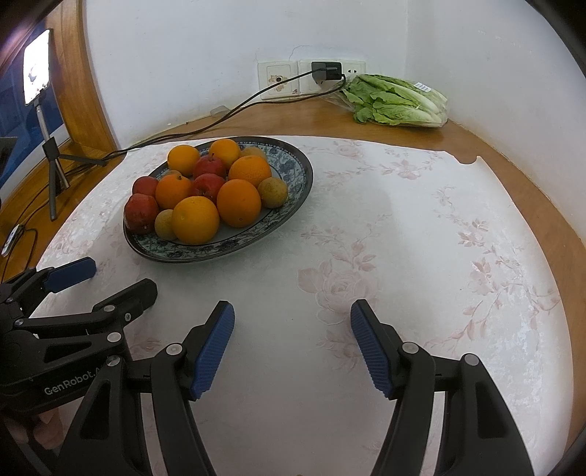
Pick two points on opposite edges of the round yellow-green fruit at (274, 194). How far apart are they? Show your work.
Real size ≈ 2.3 cm
Endpoints: (269, 177), (278, 207)
Size in the image = √((278 - 269)² + (207 - 177)²) = 31 px
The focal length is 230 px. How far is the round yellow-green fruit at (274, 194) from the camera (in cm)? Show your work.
Depth = focal length × real size / size in the image = 230 × 2.3 / 31 = 17.1 cm
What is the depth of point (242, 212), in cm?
14.5
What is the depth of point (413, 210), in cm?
17.4
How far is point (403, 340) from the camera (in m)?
0.109
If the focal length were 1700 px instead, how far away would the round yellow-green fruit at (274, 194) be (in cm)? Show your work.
Depth = focal length × real size / size in the image = 1700 × 2.3 / 31 = 126.1 cm
